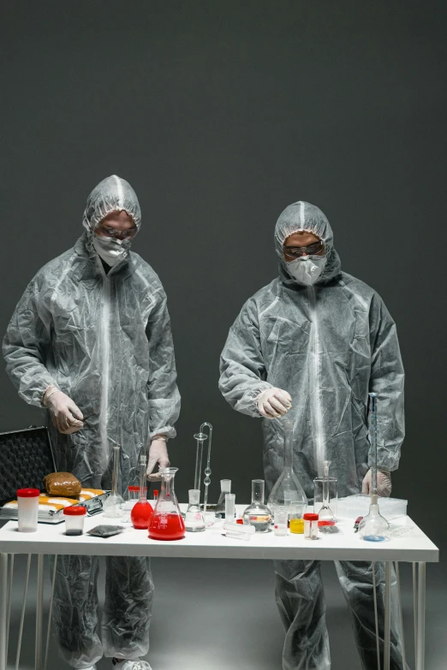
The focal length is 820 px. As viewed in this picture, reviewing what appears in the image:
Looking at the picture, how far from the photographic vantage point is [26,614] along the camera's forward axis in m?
3.88

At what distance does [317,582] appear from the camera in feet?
9.55

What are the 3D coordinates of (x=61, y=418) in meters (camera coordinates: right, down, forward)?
(-0.56, 0.29, 2.86)

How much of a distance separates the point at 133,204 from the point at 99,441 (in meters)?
0.89

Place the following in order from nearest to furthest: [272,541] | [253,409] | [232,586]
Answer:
[272,541]
[253,409]
[232,586]

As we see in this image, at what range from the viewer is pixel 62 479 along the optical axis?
2.66 meters

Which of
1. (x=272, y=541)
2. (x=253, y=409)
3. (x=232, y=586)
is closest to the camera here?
(x=272, y=541)

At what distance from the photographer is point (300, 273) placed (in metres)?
3.01

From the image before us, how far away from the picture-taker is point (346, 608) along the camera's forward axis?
159 inches

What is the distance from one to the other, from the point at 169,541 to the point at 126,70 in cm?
343

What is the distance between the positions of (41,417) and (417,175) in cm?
261

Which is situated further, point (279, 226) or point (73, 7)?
point (73, 7)

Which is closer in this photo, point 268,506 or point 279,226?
point 268,506

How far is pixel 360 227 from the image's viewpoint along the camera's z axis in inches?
193

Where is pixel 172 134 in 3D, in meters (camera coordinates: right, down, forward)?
(-0.30, -1.20, 4.93)

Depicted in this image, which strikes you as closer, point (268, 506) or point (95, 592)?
point (268, 506)

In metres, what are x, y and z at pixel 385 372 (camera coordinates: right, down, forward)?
(0.59, 0.14, 3.01)

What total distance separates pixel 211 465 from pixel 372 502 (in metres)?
2.59

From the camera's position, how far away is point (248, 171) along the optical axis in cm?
493

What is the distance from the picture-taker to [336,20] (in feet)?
16.1

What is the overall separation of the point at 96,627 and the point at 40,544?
937 millimetres

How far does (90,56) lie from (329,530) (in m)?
3.53

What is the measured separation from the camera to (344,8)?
493 cm
